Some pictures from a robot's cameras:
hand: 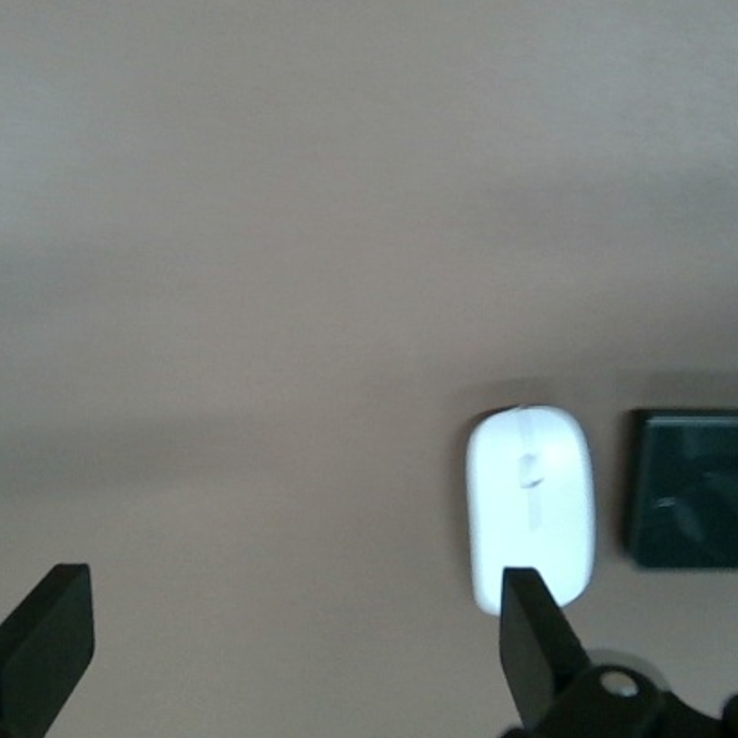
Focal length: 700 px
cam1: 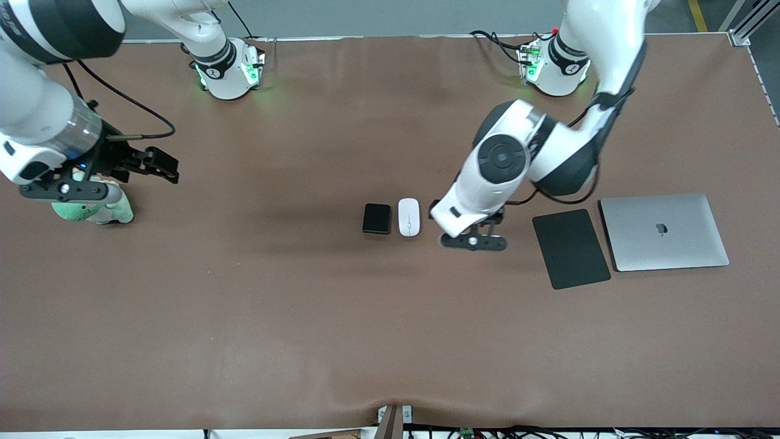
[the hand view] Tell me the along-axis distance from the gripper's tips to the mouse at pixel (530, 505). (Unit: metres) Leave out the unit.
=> 0.168
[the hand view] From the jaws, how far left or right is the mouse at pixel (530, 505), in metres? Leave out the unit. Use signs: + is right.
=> +0.102
